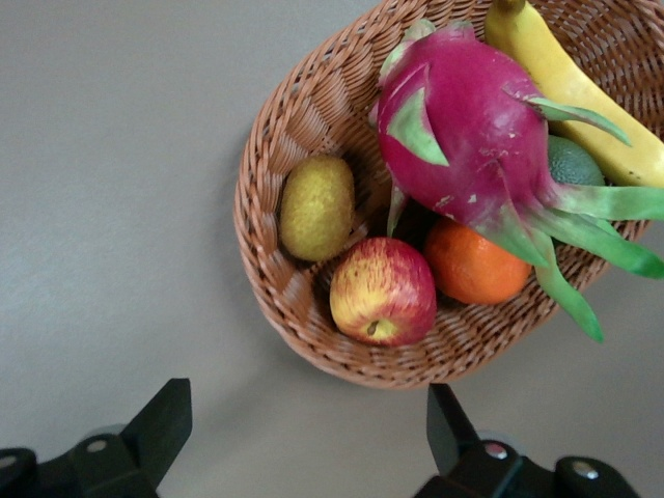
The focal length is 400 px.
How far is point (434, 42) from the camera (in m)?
0.232
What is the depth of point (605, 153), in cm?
28.7
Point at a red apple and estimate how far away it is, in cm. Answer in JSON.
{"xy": [382, 292], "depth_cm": 24.7}
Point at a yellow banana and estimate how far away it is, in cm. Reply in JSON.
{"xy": [580, 92], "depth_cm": 28.5}
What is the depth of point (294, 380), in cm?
33.2
